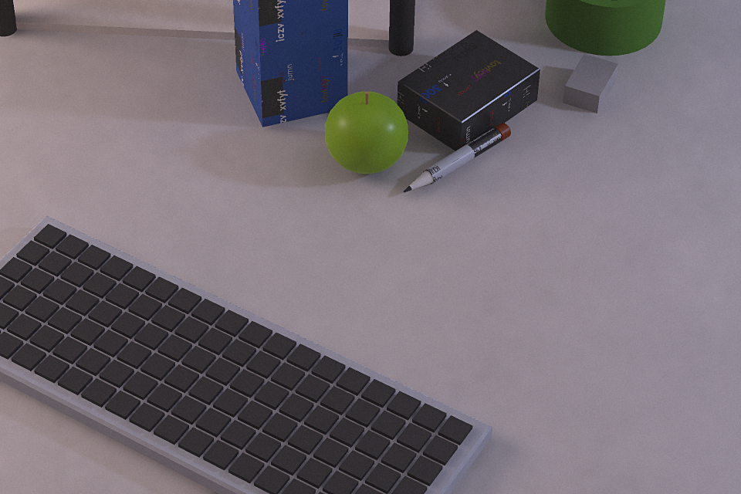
Query: Range to the block near (590, 83)?
Result: Somewhere near 4.7 ft.
Query: So how far away from us is the surface at (117, 285) in this picture?
Result: The camera is 4.2 ft from the surface at (117, 285).
Query: Say the depth of the box near (468, 90).
Result: The camera is 4.6 ft from the box near (468, 90).
Query: Estimate the distance that separates the marker near (461, 156) and the keyboard near (213, 380).
Result: Around 0.9 ft, point to point.
